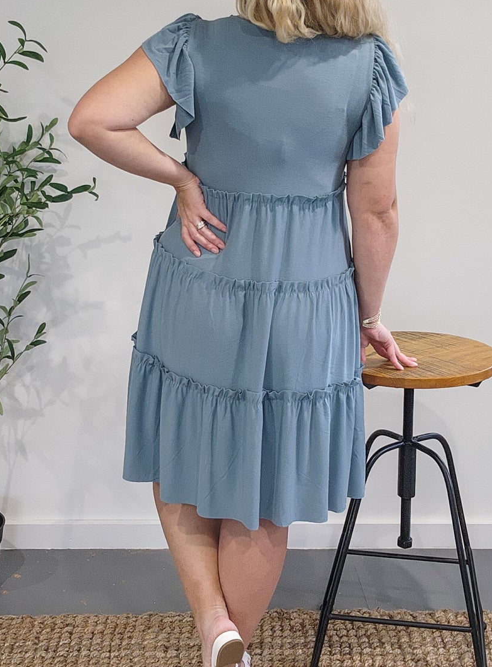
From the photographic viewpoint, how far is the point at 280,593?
2.46 m

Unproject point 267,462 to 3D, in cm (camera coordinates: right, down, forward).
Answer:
(4, 26, 179)

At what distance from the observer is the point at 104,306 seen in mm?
2564

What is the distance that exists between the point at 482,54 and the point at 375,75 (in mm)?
946

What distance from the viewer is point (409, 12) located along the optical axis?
2.40 m

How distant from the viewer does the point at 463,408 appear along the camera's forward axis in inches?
105

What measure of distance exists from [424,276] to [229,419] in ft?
3.41

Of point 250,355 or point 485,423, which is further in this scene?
point 485,423

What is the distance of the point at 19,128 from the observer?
7.95 ft

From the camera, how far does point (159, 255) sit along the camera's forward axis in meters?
1.83

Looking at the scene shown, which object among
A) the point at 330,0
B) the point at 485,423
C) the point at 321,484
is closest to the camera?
the point at 330,0

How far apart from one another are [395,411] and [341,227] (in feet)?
3.23

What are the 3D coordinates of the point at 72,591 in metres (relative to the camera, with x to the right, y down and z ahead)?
(-0.47, 0.71, 2.46)

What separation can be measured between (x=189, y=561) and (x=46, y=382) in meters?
0.89

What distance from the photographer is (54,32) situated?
2.37 m

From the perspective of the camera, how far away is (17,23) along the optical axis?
2.10m

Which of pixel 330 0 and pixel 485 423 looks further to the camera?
pixel 485 423

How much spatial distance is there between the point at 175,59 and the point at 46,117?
0.93 metres

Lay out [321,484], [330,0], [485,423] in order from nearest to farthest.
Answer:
[330,0] → [321,484] → [485,423]

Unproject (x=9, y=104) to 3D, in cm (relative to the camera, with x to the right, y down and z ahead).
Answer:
(-65, -63, 241)

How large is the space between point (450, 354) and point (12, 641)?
1.25 metres

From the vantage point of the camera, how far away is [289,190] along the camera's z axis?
1.68 meters

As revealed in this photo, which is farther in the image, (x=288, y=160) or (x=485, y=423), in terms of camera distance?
(x=485, y=423)
